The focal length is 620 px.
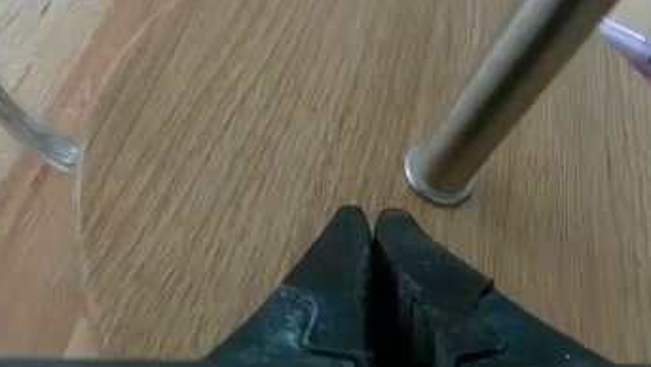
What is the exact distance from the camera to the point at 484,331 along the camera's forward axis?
0.07 m

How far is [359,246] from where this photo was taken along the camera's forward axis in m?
0.09

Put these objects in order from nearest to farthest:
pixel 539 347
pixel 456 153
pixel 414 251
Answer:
pixel 539 347
pixel 414 251
pixel 456 153

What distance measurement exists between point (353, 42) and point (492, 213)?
47mm

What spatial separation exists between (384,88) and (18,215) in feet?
0.27

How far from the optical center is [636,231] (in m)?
0.12

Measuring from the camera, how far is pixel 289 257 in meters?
0.11

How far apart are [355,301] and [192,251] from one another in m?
0.04

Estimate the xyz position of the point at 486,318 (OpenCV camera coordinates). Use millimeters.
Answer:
(17, 14, 68)

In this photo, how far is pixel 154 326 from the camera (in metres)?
0.10

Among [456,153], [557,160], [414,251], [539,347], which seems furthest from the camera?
[557,160]

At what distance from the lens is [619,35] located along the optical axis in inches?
7.40

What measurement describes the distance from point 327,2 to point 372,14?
11mm

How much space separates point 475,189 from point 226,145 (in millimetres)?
49

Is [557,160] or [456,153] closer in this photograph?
[456,153]

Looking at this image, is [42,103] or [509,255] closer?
[509,255]

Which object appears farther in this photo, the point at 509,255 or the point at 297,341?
the point at 509,255

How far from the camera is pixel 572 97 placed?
13.7 cm

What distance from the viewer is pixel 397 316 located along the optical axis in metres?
0.08

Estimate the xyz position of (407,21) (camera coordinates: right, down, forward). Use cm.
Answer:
(1.9, -3.7, 13.9)

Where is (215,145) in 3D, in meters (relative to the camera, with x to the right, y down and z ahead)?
(-0.020, -0.007, 0.113)

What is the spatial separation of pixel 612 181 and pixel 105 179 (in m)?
0.10

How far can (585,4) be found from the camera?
76mm
